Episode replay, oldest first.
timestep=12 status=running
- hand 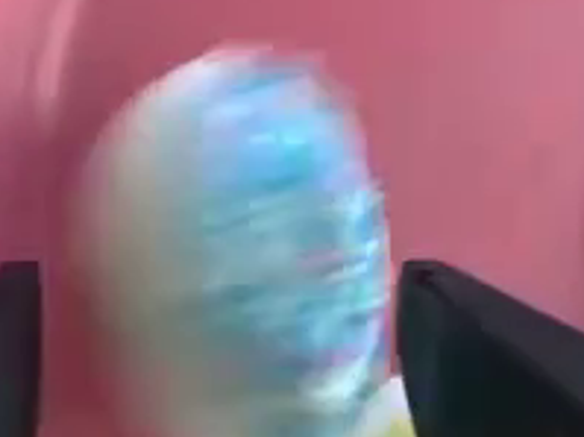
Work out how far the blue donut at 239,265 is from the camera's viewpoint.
10.1 centimeters

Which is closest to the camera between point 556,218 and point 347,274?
Point 347,274

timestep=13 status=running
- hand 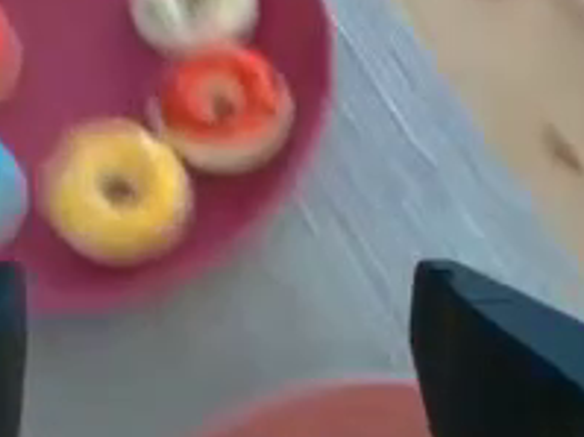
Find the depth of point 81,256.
33.2 centimeters

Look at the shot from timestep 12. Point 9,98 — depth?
11.8 centimeters

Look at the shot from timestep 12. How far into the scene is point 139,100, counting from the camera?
10.9 centimeters

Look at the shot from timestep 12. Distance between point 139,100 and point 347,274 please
3.1 centimeters

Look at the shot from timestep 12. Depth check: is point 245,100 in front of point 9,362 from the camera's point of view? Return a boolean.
False

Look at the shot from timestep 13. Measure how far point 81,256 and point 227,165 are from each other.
6.2 centimeters

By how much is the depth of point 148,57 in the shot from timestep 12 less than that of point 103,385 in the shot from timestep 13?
19.2 centimeters

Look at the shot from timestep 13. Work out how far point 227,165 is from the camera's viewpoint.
34.4 centimeters

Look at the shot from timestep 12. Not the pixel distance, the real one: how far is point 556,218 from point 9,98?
8.8 centimeters

